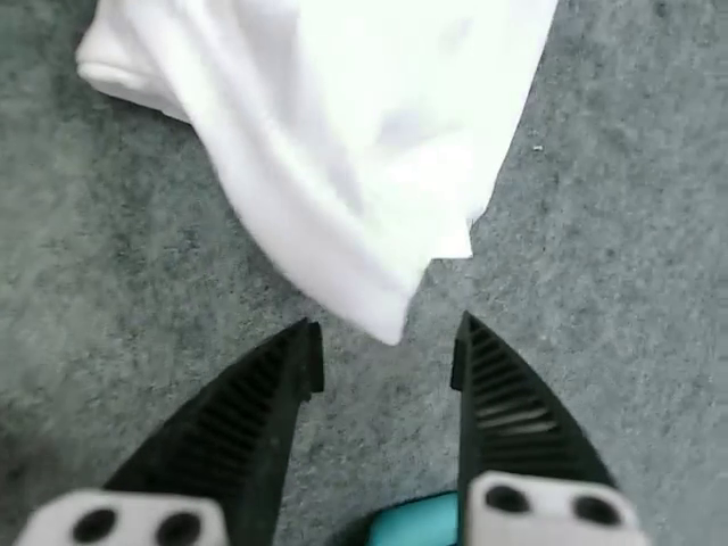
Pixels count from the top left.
In camera coordinates, the spot at [362, 360] has a depth of 19.3 cm.
The estimated distance from the spot at [362, 360] to the spot at [107, 337] is 8.7 cm.
The 3D distance between the spot at [328, 485] and the spot at [506, 464] comes to 14.4 cm.
The spot at [107, 337] appears at a camera distance of 15.1 cm.
The distance from the camera to the spot at [313, 528] is 21.7 cm.
The spot at [328, 485] lies at roughly 21.1 cm from the camera.
Along the camera's viewing axis, the spot at [149, 243] is 14.6 cm out.
Along the camera's viewing axis, the spot at [506, 464] is 8.4 cm out.
